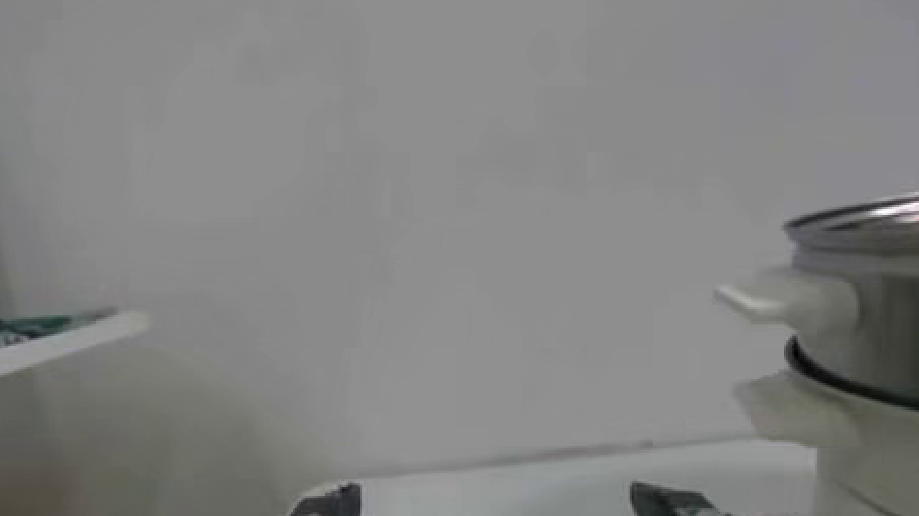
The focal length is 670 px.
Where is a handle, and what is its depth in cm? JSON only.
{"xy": [791, 295], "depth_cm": 30.7}
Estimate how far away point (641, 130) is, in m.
0.618
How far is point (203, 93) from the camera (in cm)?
67.4
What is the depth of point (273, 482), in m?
0.738
